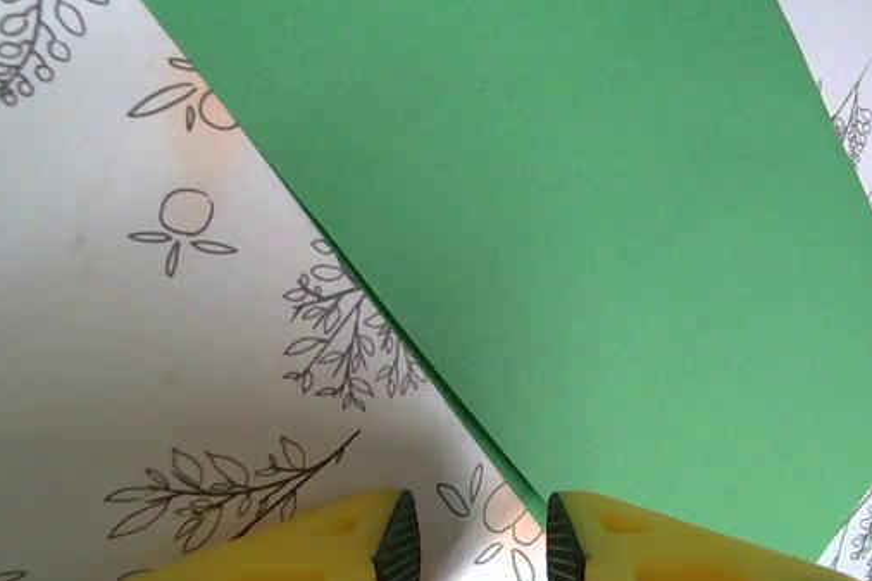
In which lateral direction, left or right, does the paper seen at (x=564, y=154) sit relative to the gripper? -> right
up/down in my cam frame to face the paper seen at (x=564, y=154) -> up
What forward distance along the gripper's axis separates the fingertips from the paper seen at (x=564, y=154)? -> 33 mm
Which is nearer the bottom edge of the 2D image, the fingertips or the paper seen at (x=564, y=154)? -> the fingertips
